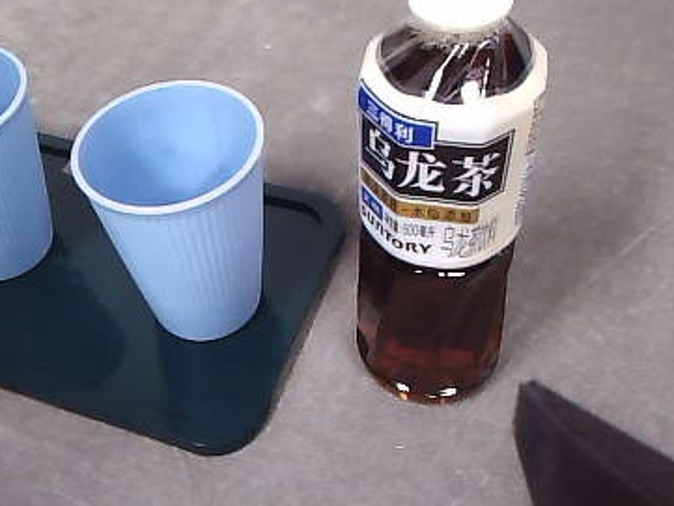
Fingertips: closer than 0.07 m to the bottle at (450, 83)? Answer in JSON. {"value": false}
